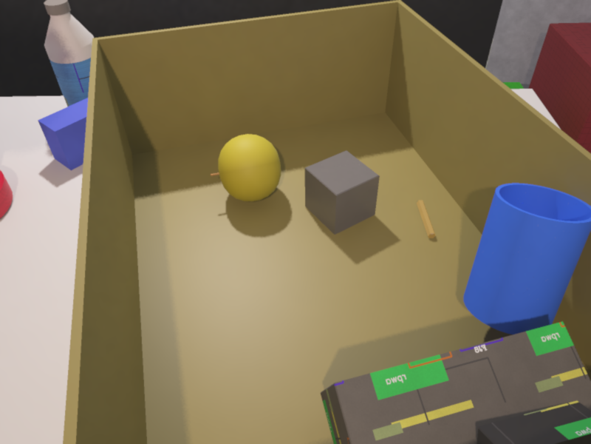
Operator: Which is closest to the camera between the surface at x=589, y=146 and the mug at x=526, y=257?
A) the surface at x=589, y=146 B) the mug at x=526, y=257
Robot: B)
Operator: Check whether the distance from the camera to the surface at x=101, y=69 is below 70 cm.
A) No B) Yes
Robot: B)
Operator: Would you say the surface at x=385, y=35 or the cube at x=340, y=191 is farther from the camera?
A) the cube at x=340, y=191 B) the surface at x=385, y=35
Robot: B)
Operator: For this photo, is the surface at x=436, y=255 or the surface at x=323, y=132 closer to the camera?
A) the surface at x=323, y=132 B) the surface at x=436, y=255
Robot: B)
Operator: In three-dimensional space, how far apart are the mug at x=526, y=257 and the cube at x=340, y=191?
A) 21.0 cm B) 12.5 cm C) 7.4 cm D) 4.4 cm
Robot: A)
